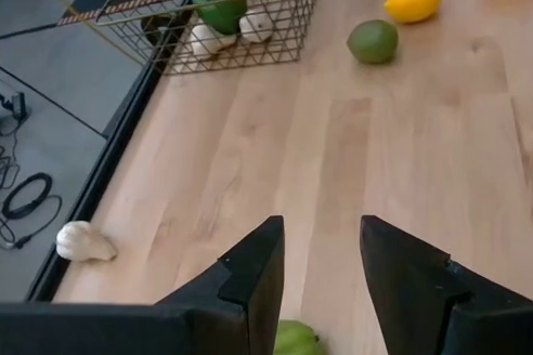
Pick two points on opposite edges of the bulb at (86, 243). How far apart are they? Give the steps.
Real size ≈ 4.2 cm
Edges: (86, 222), (86, 259)
Size in pixels = 259 - 222 = 37 px
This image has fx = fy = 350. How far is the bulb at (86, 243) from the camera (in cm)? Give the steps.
Distance = focal length * real size / size in pixels = 350 * 4.2 / 37 = 39.7 cm
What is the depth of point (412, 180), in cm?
33.8
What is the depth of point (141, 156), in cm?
48.7
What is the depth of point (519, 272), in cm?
26.8
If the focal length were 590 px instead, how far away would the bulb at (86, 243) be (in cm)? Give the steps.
Distance = focal length * real size / size in pixels = 590 * 4.2 / 37 = 67.0 cm
